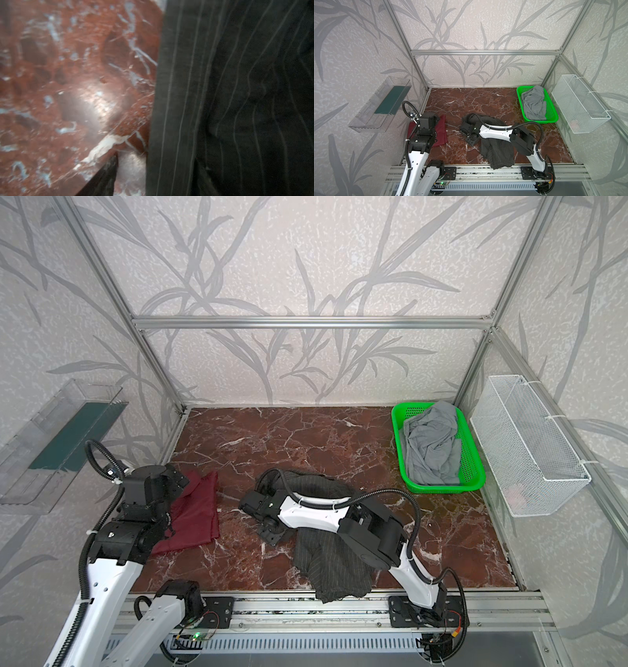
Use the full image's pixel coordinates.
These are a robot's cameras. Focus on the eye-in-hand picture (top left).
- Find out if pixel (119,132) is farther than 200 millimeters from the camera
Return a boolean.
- False
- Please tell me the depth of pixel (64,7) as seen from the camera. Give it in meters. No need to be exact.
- 0.08 meters.
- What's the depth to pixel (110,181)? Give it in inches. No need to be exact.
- 3 inches.
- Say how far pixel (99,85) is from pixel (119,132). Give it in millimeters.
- 39 millimeters.
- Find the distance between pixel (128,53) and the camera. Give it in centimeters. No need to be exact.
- 8 centimeters.
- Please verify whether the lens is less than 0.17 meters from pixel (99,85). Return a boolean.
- True
